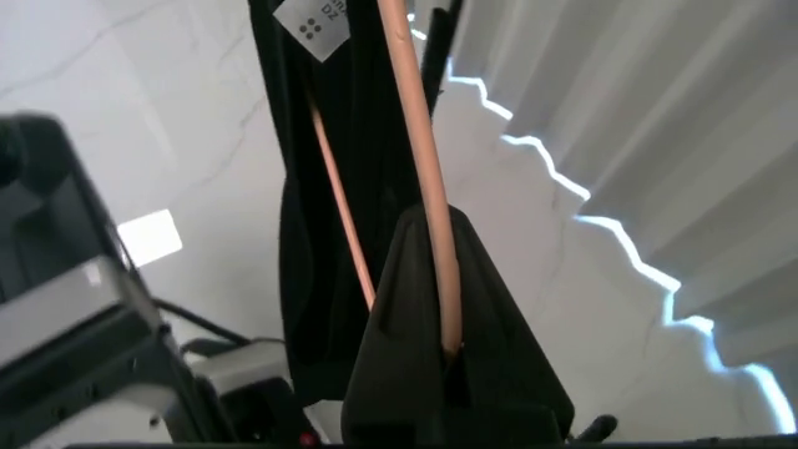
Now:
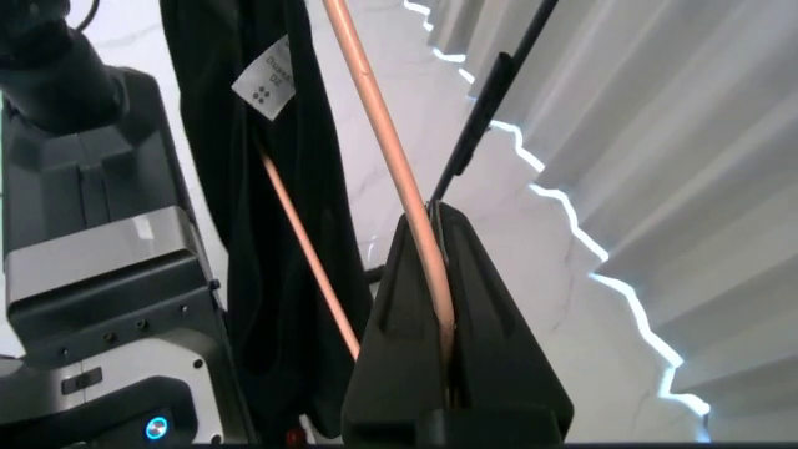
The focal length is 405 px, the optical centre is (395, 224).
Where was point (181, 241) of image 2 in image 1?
[115, 292]
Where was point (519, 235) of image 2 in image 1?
[501, 189]
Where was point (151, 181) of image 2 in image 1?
[70, 232]
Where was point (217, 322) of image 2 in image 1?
[171, 370]
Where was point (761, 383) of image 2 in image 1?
[759, 290]
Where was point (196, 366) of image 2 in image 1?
[153, 424]
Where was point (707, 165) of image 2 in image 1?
[675, 82]
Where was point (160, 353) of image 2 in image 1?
[112, 418]
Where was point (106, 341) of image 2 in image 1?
[54, 416]
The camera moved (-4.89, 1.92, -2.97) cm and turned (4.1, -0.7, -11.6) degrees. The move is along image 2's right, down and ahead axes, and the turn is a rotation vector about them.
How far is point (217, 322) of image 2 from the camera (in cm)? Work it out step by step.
Same point in image 1: (171, 370)
Lens distortion: small
Corrected for the turn = (171, 370) rotated by (-4.1, 0.7, 11.6) degrees = (144, 353)
Disparity in x = 144 - 217 = -73 px
Pixels from centre = 144 - 395 = -251 px
Depth = (focal length × move right - pixels from centre × move ahead) / disparity = (405 × (-4.89) - (-251) × (-2.97)) / (-73) = (-1980.45 - 745.47) / (-73) = -2725.92 / (-73) = 37.3 cm
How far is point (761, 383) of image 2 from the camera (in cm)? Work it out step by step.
Same point in image 1: (759, 290)
Lens distortion: too large to triangulate
Depth ≈ 99.3 cm
